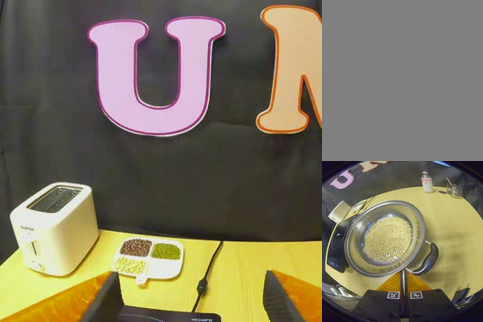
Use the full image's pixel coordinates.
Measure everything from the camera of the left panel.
Quick one: the point at column 300, row 180 nearer the lens than the white toaster at column 53, row 228?
(A) Yes
(B) No
B

I'd like the distance from the camera to the point at column 91, row 77.
(A) 618 millimeters
(B) 307 millimeters
(C) 1244 millimeters
A

i need the depth for the point at column 63, row 312
(A) 48 millimeters
(B) 212 millimeters
(C) 101 millimeters
(D) 23 millimeters
C

